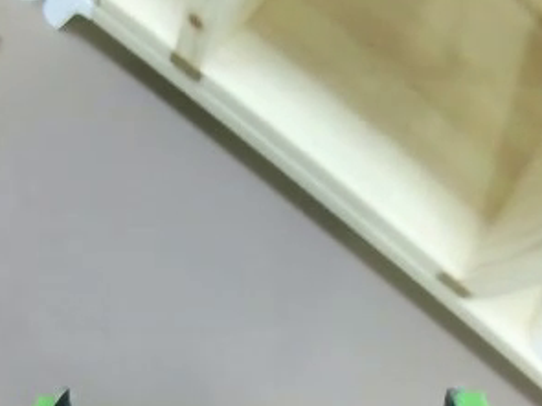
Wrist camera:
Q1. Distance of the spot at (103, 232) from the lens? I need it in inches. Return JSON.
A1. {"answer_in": 15.0}

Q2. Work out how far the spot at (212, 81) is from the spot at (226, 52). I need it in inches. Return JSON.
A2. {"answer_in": 0.7}

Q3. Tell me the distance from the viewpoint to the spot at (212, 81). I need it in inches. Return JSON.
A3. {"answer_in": 13.7}

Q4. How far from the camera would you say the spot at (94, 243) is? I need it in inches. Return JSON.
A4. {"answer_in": 14.8}

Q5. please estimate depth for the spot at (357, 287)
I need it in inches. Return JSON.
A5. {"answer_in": 16.2}

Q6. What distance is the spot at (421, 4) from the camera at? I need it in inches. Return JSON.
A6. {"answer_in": 15.5}

